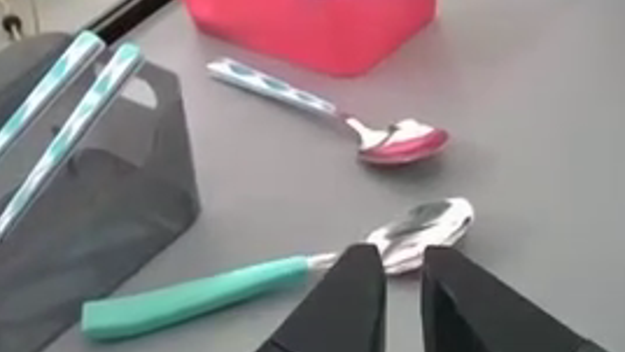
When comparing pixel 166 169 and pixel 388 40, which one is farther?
pixel 388 40

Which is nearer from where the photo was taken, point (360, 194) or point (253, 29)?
point (360, 194)

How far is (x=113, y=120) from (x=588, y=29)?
0.316 m

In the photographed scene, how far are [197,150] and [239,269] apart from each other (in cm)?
11.1

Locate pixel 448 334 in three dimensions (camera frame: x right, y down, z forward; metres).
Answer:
(0.015, 0.018, 0.086)

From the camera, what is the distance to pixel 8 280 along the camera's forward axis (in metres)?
0.337

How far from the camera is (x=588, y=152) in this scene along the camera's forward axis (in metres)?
0.411

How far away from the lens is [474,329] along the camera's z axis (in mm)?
77

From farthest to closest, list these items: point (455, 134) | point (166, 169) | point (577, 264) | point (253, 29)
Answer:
point (253, 29)
point (455, 134)
point (166, 169)
point (577, 264)

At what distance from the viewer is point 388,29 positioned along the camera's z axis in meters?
0.512

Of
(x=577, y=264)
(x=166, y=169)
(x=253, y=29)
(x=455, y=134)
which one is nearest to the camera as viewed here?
(x=577, y=264)

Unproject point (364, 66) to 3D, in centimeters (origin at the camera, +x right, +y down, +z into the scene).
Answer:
(3.6, -7.4, 50.8)

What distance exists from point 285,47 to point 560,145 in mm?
206

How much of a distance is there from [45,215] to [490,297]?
1.118ft

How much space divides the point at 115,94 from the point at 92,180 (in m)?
0.047

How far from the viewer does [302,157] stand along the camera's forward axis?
45.1 centimetres

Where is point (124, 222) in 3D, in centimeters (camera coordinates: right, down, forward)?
(-9.3, 2.3, 37.9)

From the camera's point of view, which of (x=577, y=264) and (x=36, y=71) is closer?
(x=577, y=264)

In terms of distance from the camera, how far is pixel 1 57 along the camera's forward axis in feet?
1.469

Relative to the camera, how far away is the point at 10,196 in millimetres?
413

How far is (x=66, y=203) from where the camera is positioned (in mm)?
392

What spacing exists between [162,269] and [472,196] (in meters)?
0.167

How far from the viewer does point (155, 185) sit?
1.271ft
